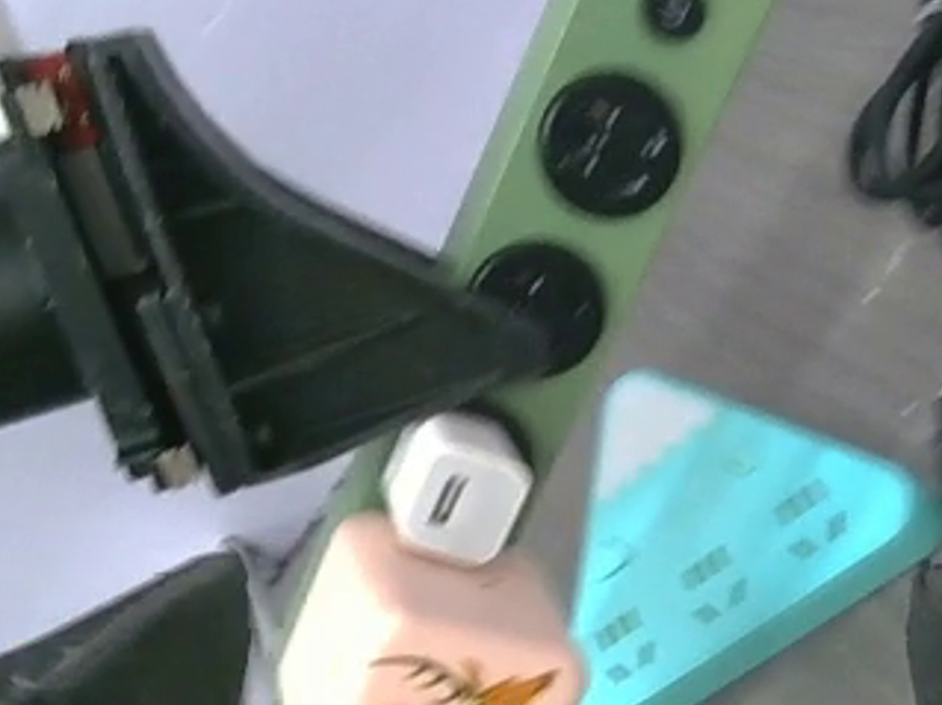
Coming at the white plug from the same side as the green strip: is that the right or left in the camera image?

Right

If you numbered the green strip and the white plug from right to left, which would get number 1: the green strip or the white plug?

The green strip

